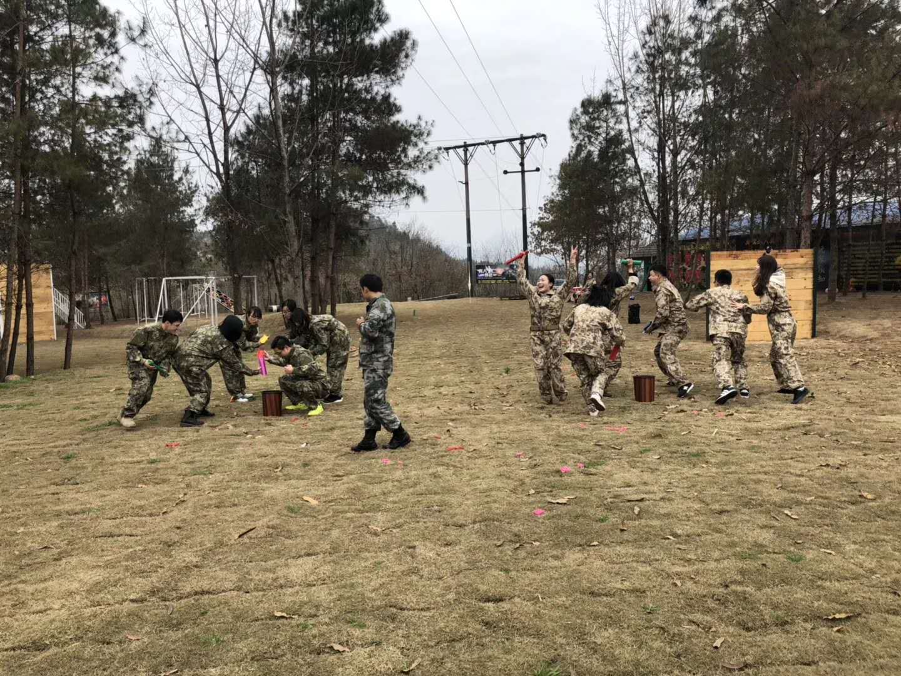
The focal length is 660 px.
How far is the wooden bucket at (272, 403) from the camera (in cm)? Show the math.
Endpoints: (272, 390), (272, 416)
Physical span ≈ 35.2 cm
Span in the image = 416 − 390 = 26 px
Distance = focal length × physical span ÷ span in the image = 660 × 35.2 ÷ 26 = 893.5 cm
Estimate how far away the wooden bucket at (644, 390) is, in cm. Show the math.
Endpoints: (644, 374), (644, 402)
Physical span ≈ 36.9 cm
Span in the image = 402 − 374 = 28 px
Distance = focal length × physical span ÷ span in the image = 660 × 36.9 ÷ 28 = 869.8 cm
